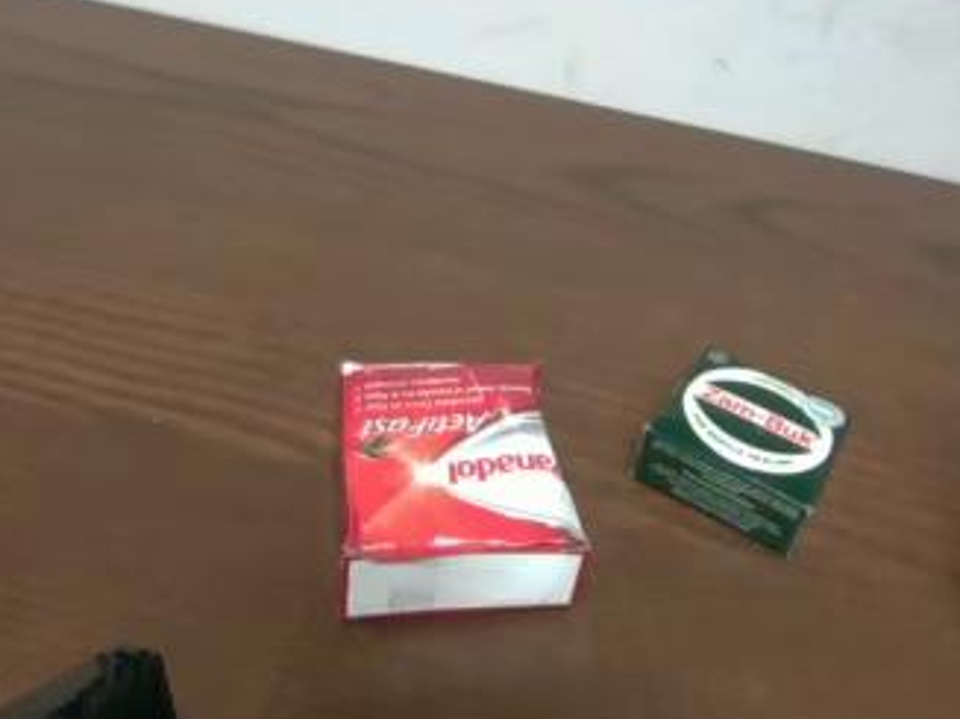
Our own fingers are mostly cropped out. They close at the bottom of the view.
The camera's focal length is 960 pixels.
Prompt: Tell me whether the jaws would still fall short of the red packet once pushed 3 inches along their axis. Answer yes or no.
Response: yes

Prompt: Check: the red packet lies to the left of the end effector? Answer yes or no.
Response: yes

